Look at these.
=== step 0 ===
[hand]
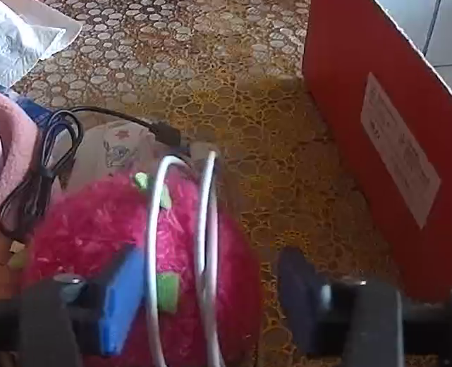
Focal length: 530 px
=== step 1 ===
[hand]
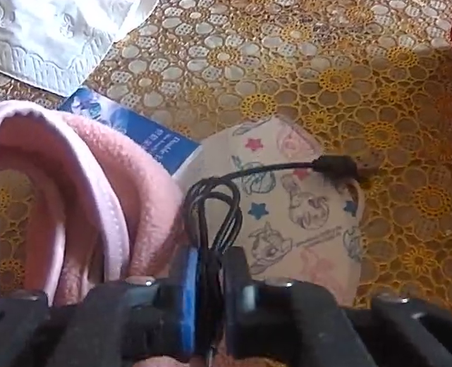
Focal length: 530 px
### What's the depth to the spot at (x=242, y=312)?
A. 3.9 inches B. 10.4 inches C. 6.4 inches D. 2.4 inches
A

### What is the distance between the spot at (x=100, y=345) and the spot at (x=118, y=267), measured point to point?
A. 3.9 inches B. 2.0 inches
A

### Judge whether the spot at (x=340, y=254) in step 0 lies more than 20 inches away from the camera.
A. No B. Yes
A

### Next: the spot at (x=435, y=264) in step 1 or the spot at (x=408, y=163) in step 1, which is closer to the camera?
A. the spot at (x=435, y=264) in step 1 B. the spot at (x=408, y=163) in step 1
A

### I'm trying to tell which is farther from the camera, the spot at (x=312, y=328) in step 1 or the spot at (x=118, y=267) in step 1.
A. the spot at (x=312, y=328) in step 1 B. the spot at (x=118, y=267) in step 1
B

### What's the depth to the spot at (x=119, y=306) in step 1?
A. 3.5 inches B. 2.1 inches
A

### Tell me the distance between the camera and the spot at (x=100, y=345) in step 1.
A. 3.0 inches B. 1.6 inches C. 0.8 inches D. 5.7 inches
A

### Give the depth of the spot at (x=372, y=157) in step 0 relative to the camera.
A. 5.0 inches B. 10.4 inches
B

